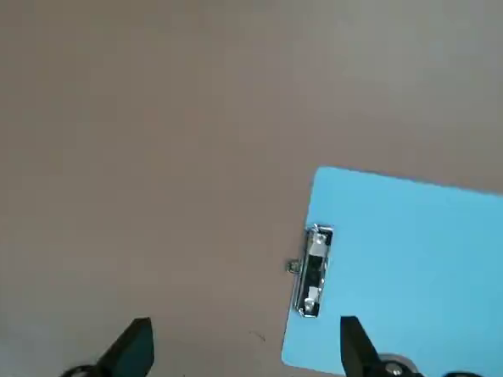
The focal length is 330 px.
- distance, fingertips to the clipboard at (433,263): 263 mm.
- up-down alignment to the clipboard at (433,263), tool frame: Down: 29 mm.
